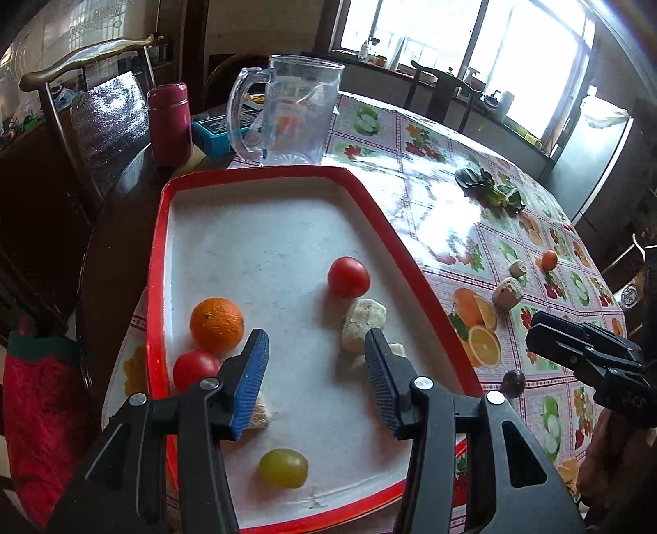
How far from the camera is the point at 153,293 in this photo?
0.148m

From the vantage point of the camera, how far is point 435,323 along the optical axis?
0.612 ft

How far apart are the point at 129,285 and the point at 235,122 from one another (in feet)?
0.628

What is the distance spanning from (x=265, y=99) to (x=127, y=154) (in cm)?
46.2

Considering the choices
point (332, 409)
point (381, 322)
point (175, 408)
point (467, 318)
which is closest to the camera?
point (175, 408)

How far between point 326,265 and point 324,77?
0.629 feet

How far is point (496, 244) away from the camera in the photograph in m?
0.309

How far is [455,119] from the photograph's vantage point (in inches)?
46.26

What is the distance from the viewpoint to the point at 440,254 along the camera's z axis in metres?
0.266

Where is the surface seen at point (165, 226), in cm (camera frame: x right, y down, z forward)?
(-13.3, -3.8, 19.4)

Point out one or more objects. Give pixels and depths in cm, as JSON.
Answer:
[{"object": "grape", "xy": [284, 467], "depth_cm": 10.4}]

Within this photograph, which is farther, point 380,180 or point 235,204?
point 380,180

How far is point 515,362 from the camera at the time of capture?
0.192 meters

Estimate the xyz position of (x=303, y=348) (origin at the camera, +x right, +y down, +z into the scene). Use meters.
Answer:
(-0.009, 0.055, 0.173)

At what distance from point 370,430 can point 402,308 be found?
10.6cm

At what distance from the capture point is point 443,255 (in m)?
0.266

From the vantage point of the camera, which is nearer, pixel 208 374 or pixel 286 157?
pixel 208 374

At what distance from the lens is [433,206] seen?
12.80 inches
